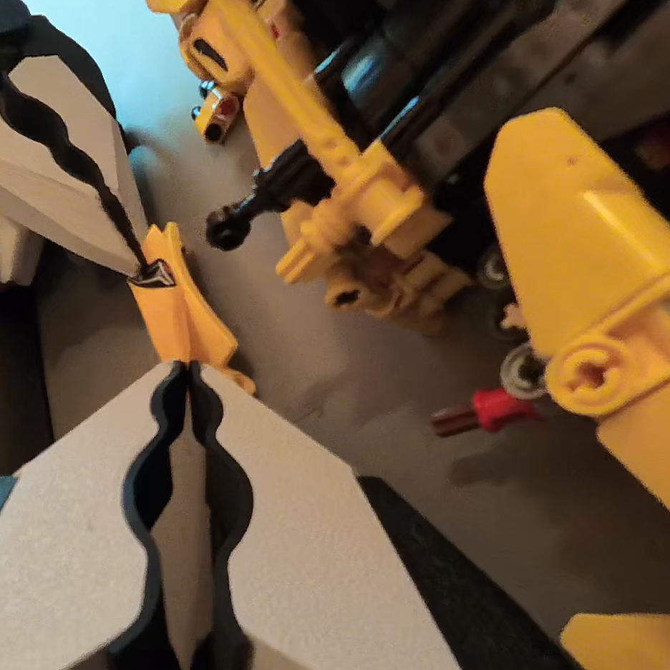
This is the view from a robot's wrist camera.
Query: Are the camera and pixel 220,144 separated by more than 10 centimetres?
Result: yes
